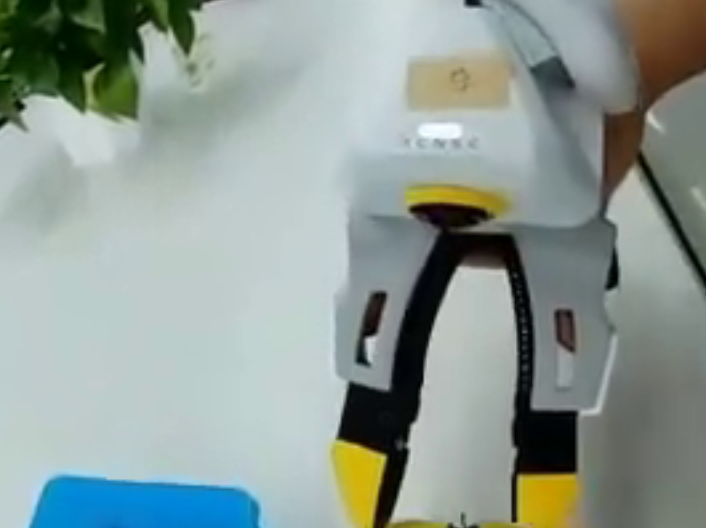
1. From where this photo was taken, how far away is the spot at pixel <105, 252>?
Somewhere near 51.3 centimeters.
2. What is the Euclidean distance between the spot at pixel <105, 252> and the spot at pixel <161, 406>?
approx 23.4 centimeters
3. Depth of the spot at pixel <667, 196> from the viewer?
38.2 centimeters or so.
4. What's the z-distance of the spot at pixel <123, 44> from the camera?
Looks like 58.2 centimeters.
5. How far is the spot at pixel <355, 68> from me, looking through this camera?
I'd estimate 77.2 centimeters.
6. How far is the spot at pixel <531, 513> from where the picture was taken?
Approximately 16.9 centimeters.
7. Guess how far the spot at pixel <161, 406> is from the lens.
I'd estimate 33.9 centimeters.
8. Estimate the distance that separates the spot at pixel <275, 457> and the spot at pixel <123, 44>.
That's roughly 51.2 centimeters.
